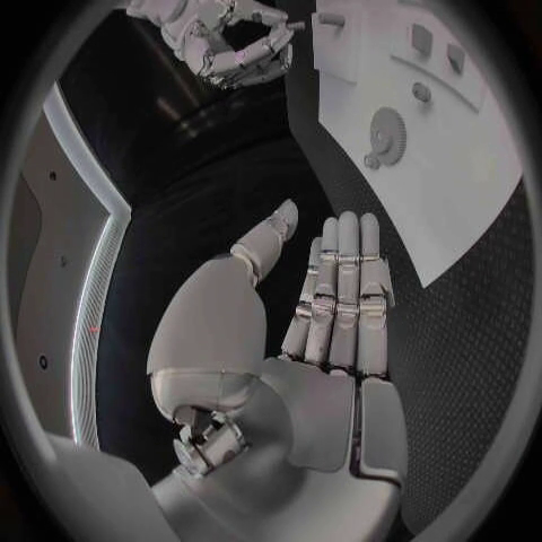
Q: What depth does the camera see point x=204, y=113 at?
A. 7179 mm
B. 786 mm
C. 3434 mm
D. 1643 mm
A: B. 786 mm
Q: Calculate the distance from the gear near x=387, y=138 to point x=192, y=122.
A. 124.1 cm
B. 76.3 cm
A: A. 124.1 cm
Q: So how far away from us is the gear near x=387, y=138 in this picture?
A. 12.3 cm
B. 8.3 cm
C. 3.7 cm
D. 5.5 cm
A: A. 12.3 cm
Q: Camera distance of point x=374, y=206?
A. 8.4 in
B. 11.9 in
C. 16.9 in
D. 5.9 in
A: A. 8.4 in
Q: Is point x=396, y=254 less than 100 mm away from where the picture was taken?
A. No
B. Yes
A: A. No
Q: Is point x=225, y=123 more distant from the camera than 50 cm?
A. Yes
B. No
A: A. Yes
